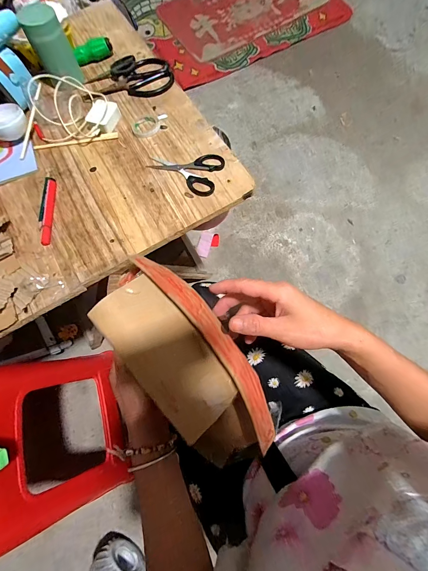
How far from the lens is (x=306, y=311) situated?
27.1 centimetres

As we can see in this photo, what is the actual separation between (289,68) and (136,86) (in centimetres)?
123.0

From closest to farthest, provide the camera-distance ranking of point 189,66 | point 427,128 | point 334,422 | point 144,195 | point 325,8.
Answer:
point 334,422 < point 144,195 < point 427,128 < point 189,66 < point 325,8

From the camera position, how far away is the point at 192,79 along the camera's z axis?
4.527 ft

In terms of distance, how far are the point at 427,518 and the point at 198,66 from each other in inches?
71.16

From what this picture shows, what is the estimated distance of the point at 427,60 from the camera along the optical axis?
137.2cm

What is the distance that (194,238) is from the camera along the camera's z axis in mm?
1052

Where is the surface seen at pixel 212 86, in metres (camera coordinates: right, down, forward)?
(-0.008, -1.000, 1.369)

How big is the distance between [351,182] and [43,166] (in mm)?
1100

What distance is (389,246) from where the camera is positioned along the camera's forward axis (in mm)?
1010

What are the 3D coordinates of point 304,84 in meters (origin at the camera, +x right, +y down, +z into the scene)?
(0.462, -1.026, 1.388)

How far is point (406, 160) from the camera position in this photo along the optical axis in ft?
3.880

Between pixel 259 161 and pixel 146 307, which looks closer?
pixel 146 307

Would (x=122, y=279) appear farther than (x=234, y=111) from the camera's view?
No

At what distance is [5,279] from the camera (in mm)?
434

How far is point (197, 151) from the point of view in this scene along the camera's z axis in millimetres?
497

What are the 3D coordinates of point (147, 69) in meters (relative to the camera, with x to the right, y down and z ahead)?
(-0.148, -0.480, 0.606)

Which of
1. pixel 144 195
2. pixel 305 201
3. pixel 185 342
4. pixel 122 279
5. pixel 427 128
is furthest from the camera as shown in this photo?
pixel 427 128

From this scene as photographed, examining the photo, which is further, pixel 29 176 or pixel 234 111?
pixel 234 111

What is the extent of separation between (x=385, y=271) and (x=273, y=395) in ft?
2.511

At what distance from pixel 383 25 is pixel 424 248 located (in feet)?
4.785

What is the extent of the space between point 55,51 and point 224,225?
68.3 centimetres

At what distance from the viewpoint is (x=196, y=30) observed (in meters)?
1.536
